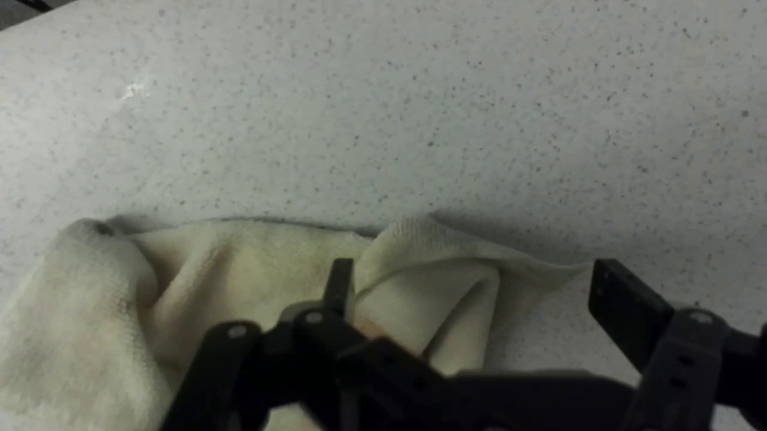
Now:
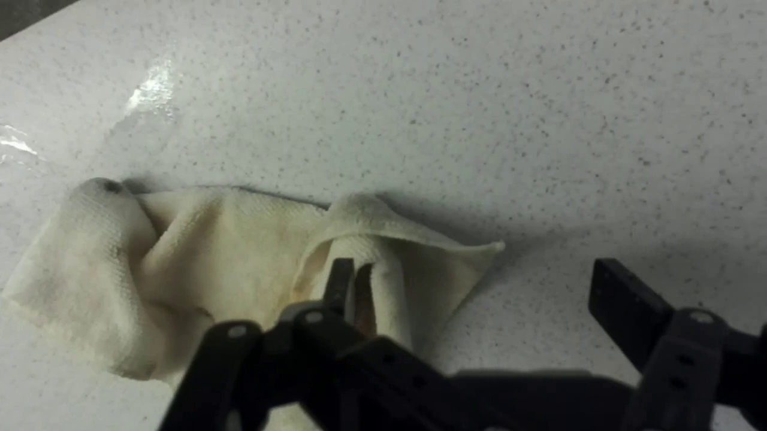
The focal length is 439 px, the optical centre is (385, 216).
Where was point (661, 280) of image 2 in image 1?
[662, 274]
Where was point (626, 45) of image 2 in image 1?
[623, 66]
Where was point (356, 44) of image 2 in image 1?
[369, 69]
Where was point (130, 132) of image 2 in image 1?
[96, 172]
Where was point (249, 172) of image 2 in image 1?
[250, 207]
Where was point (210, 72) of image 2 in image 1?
[201, 100]
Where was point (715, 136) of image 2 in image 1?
[697, 143]
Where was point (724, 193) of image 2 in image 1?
[707, 191]
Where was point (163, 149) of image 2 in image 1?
[141, 189]
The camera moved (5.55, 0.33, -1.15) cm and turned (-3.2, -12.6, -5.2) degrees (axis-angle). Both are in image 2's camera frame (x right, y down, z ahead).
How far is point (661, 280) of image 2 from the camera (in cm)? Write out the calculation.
Match in image 1: (662, 274)
Lens distortion: small
Corrected for the turn = (662, 274) rotated by (3.2, 12.6, 5.2) degrees = (811, 292)
Shift in x = 811 − 661 = 150 px
Pixels from centre = 811 − 385 = 426 px
Depth = (focal length × move right − pixels from centre × move ahead) ÷ shift = (439 × 5.55 − 426 × (-1.15)) ÷ 150 = (2436.45 − (-489.9)) ÷ 150 = 2926.35 ÷ 150 = 19.5 cm
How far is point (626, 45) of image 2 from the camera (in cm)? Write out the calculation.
Match in image 1: (623, 66)
Lens distortion: small
Corrected for the turn = (623, 66) rotated by (3.2, 12.6, 5.2) degrees = (793, 41)
Shift in x = 793 − 626 = 167 px
Pixels from centre = 793 − 385 = 408 px
Depth = (focal length × move right − pixels from centre × move ahead) ÷ shift = (439 × 5.55 − 408 × (-1.15)) ÷ 167 = (2436.45 − (-469.2)) ÷ 167 = 2905.65 ÷ 167 = 17.4 cm
